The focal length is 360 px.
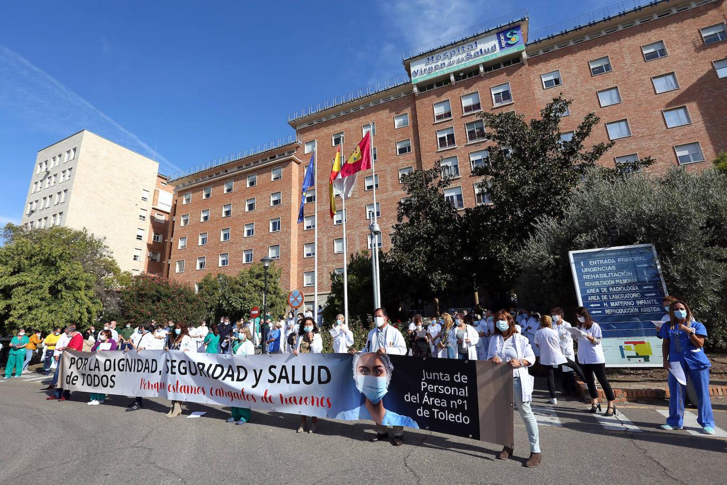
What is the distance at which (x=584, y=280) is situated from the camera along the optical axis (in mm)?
9758

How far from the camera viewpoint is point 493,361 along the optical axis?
4645 mm

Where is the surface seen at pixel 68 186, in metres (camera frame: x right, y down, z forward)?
(-34.36, -6.48, 41.50)

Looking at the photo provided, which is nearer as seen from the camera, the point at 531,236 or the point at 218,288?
the point at 531,236

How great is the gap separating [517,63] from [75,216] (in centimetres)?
4749

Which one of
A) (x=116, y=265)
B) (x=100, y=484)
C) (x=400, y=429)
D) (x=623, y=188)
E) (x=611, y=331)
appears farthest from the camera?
(x=116, y=265)

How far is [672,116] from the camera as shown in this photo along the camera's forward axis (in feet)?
78.6

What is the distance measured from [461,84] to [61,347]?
30770mm

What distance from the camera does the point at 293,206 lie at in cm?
3403

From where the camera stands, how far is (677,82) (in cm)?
2433

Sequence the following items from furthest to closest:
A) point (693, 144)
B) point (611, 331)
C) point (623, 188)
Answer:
point (693, 144) > point (623, 188) > point (611, 331)

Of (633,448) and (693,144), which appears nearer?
(633,448)

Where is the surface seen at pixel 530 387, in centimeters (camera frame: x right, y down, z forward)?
(212, 183, 452)

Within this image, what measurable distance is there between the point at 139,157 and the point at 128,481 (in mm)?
53649

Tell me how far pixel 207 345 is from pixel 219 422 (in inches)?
284

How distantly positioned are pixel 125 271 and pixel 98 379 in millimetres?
37175

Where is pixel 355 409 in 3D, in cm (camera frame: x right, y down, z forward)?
(-13, 261, 559)

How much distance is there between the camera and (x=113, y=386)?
317 inches

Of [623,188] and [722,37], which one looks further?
[722,37]

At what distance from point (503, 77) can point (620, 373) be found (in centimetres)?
2593

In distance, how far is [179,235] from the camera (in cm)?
4022

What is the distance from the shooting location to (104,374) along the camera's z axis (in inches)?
325

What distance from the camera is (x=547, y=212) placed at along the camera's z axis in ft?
53.7
